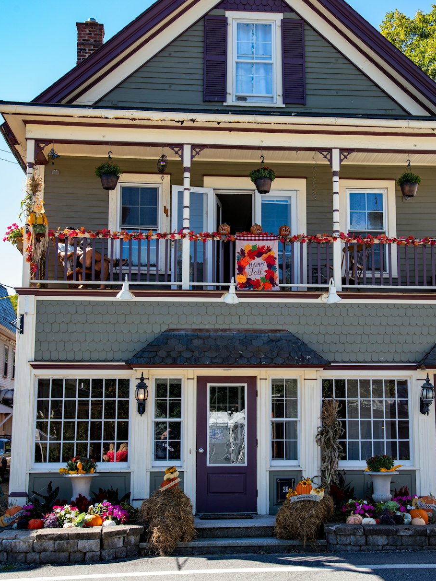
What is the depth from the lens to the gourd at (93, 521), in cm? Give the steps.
Edge pixels: (84, 521), (102, 521)
Real size across the view ≈ 25.4 cm
Size in pixels = 102 − 84 = 18 px
Focal length ≈ 690 px
Distance from the camera = focal length × real size / size in pixels = 690 × 25.4 / 18 = 973.7 cm
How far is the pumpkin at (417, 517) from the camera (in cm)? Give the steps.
Edge pixels: (410, 516), (428, 516)
Real size across the view ≈ 25.2 cm
Size in pixels = 428 − 410 = 18 px
Distance from the camera = focal length × real size / size in pixels = 690 × 25.2 / 18 = 966.0 cm
